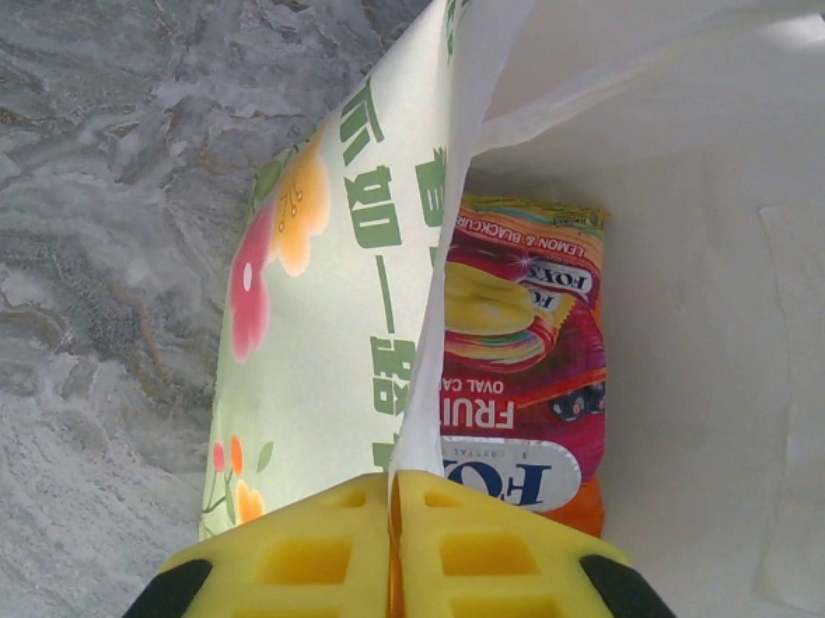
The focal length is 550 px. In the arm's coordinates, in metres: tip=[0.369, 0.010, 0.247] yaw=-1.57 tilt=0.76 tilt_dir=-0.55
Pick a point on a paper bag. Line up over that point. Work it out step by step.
Paper bag: at (649, 90)
Where the gripper would land: (202, 429)
Gap right in the picture: about 0.102 m
Gap up in the picture: about 0.113 m
Picture right, in the arm's axes = (cos(yaw), sin(yaw)) = (cos(-1.57), sin(-1.57)) = (0.001, -1.000)
Picture up, in the arm's axes = (-sin(yaw), cos(yaw)) = (1.000, 0.001)
Move = gap right * picture right + gap up * picture up = 0.102 * (0.001, -1.000) + 0.113 * (1.000, 0.001) = (0.113, -0.102) m
New position = tip + move = (0.369, 0.010) + (0.113, -0.102) = (0.482, -0.092) m
Length of the move = sqrt(0.113^2 + (-0.102)^2) = 0.152 m
Lined up to begin with (within 0.02 m)? 0.152 >= 0.02, so no
